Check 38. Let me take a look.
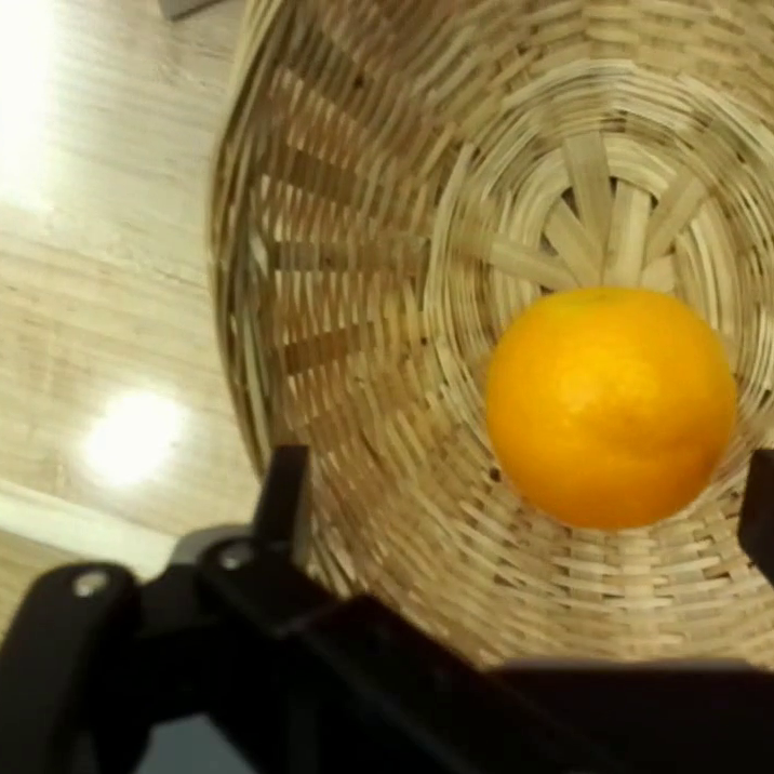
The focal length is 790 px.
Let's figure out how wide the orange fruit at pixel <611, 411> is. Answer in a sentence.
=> The physical width of the orange fruit at pixel <611, 411> comes out to 2.1 inches.
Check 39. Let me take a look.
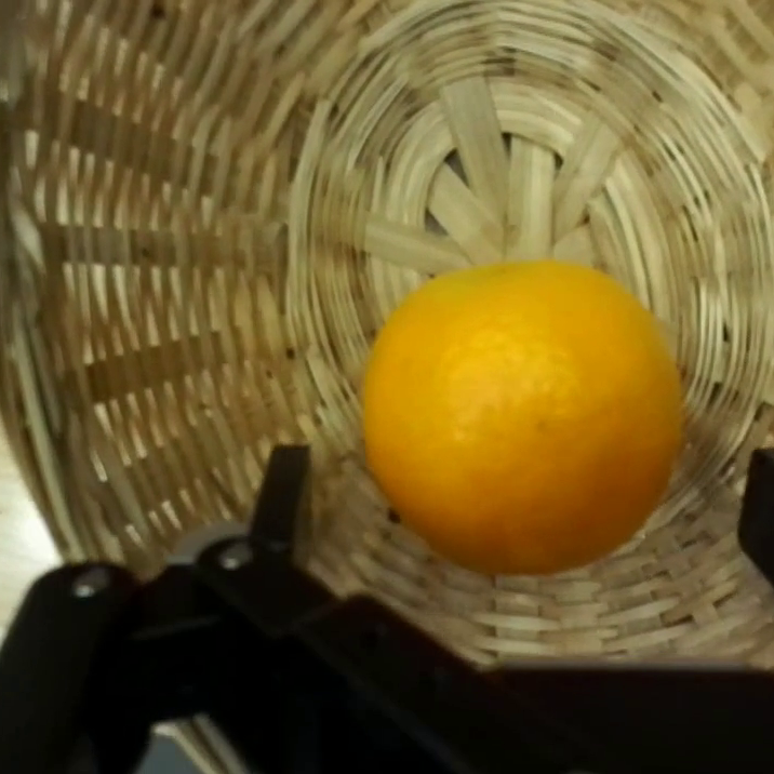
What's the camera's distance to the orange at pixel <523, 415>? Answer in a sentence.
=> Looking through the camera, the orange at pixel <523, 415> is about 4.6 inches away.
